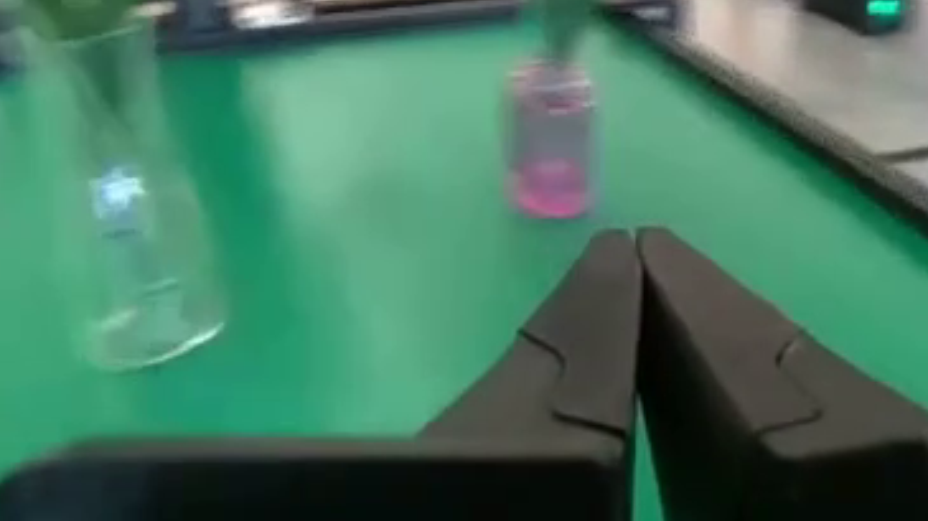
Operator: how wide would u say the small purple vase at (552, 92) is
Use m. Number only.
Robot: 0.042
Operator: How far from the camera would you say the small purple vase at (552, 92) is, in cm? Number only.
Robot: 42.7
